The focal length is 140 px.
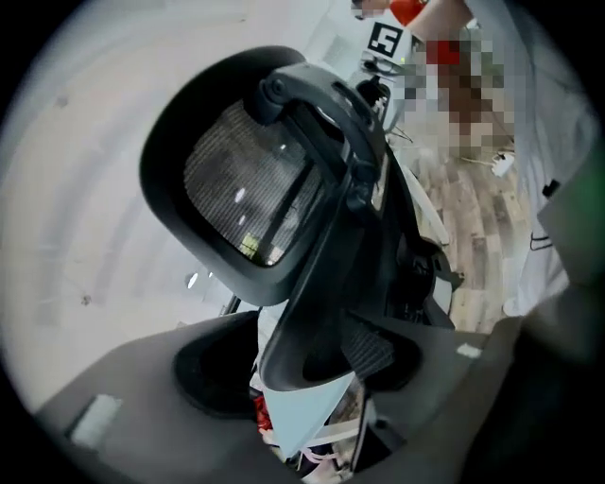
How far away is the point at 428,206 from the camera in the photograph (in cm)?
65.3
